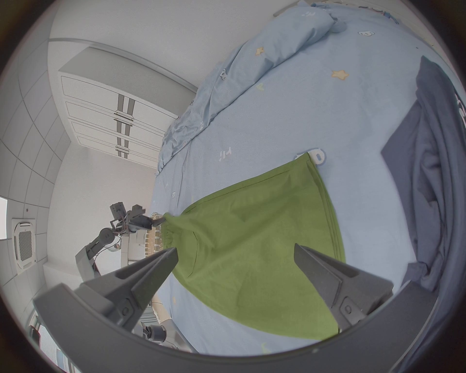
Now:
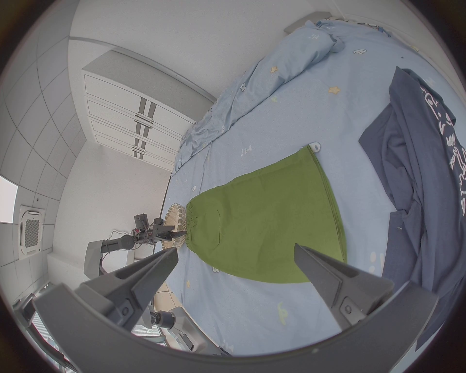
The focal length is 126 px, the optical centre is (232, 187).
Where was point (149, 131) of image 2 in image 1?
[131, 129]
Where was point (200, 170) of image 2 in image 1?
[179, 173]
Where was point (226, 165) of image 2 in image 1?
[203, 171]
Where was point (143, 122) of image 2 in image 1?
[123, 120]
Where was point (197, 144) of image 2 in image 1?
[177, 142]
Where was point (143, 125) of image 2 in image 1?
[123, 123]
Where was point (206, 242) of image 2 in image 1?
[184, 266]
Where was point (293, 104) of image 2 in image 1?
[285, 92]
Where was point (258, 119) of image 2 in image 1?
[241, 113]
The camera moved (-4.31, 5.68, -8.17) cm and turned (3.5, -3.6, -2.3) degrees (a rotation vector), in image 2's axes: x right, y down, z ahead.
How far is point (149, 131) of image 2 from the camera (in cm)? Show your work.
Match in image 1: (131, 129)
Lens distortion: too large to triangulate
Depth ≈ 141.4 cm
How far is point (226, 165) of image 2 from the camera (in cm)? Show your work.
Match in image 1: (203, 171)
Lens distortion: small
With the camera's turn undone = (203, 171) rotated by (-3.5, 3.6, 2.3) degrees = (212, 178)
Parallax in x = 212 - 226 = -14 px
Pixels from centre = 212 - 232 = -20 px
Depth = (focal length * move right - pixels from centre * move ahead) / parallax = (126 * (-4.31) - (-20) * (-8.17)) / (-14) = (-543.06 - 163.4) / (-14) = -706.46 / (-14) = 50.5 cm
